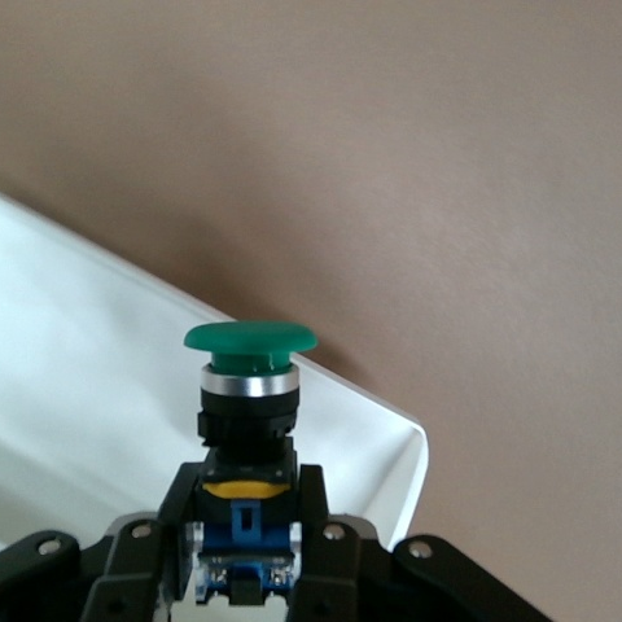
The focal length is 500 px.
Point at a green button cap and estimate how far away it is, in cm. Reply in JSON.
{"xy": [248, 349], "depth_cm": 13.4}
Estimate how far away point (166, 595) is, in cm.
11.1
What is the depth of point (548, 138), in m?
0.265
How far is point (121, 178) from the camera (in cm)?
29.5
